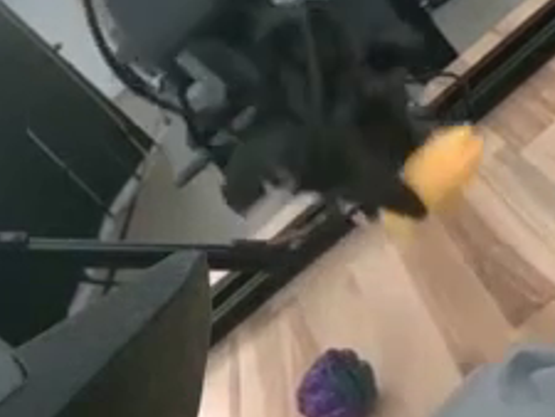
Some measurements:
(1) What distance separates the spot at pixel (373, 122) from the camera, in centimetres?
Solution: About 50.5 centimetres from the camera.
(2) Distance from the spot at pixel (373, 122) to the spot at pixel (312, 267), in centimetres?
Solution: Straight line: 29.5 centimetres.
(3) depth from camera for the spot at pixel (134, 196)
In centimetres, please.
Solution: 516.7 centimetres from the camera.
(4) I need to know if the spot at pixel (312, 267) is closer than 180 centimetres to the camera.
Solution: Yes
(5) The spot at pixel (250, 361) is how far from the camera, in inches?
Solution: Its depth is about 28.7 inches.
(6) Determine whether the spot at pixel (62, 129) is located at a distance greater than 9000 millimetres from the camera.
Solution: No
